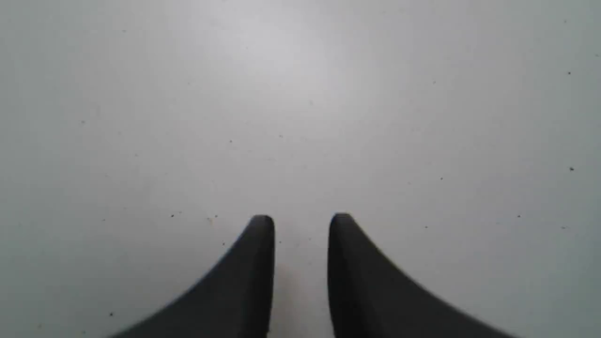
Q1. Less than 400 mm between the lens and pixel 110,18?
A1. Yes

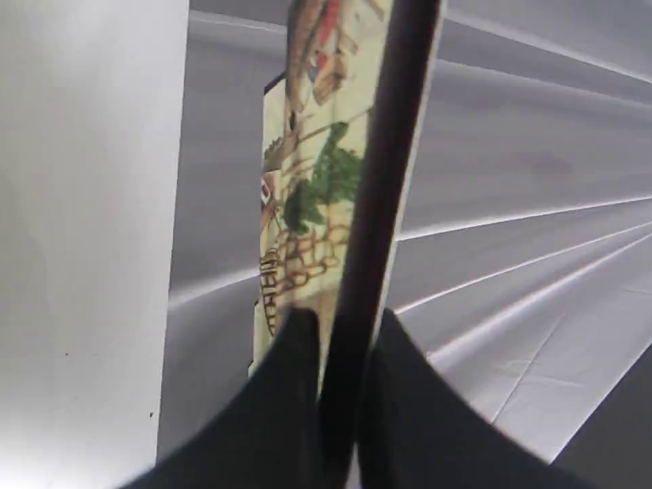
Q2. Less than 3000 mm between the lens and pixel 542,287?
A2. Yes

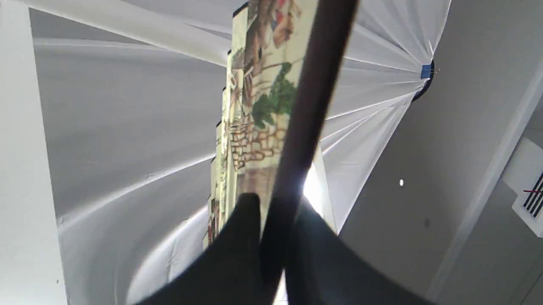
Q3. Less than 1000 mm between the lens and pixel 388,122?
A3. No

